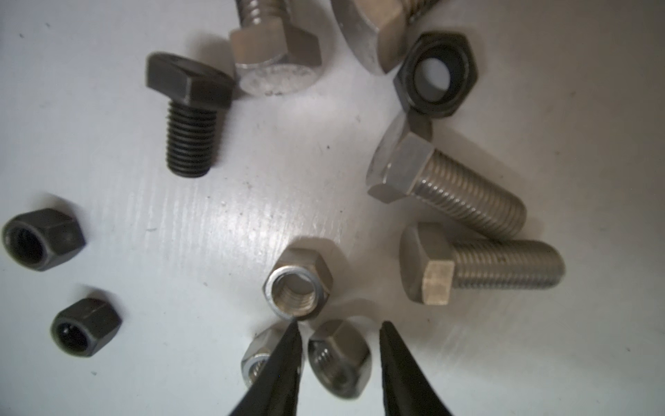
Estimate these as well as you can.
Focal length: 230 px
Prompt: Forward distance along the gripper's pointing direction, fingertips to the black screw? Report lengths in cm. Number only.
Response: 1.5

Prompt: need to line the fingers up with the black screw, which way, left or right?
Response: left

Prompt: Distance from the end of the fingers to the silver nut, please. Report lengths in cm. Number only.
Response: 0.7

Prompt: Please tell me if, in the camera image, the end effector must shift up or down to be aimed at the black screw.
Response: up

